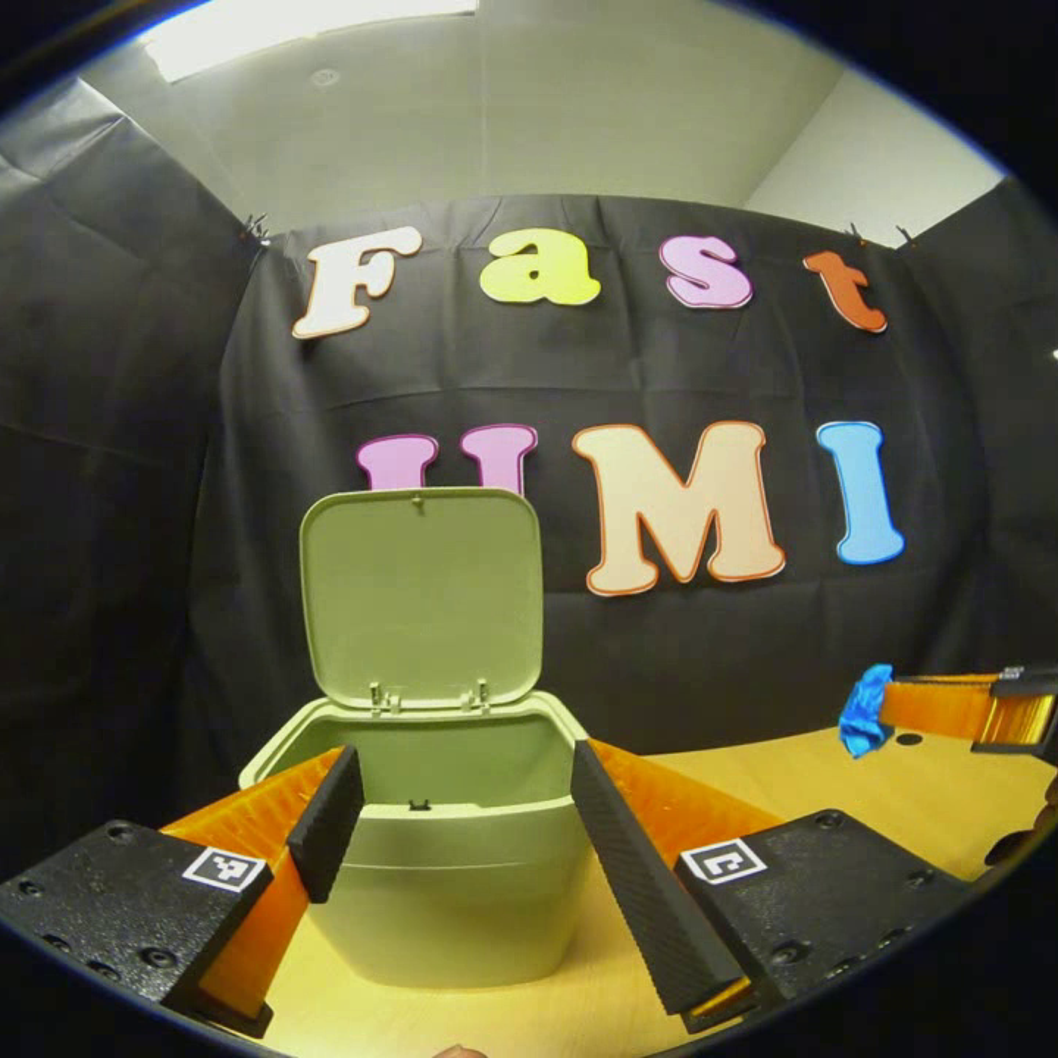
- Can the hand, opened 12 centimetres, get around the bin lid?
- no
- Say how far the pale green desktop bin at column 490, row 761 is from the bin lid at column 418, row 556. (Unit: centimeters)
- about 21.1 centimetres
